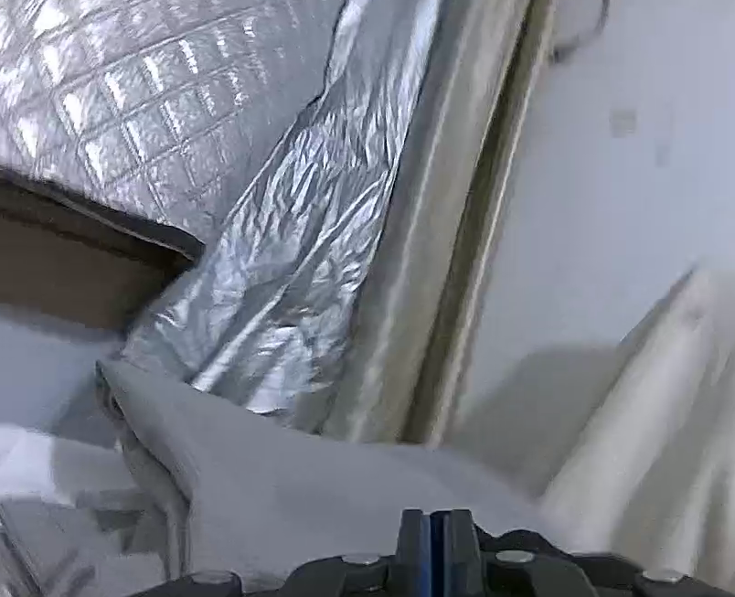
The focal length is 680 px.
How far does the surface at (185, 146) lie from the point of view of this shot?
It's 760 mm away.
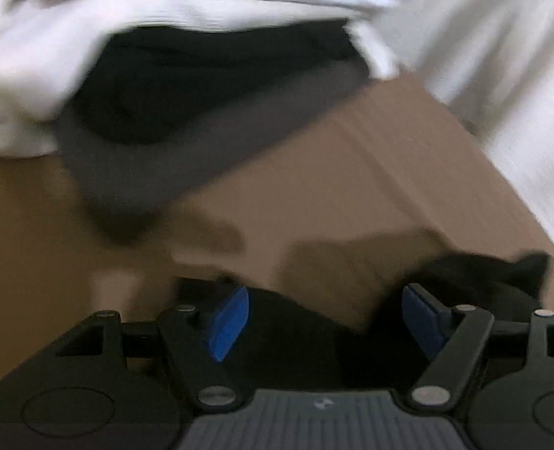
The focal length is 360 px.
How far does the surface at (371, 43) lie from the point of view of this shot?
It's 442 mm away.
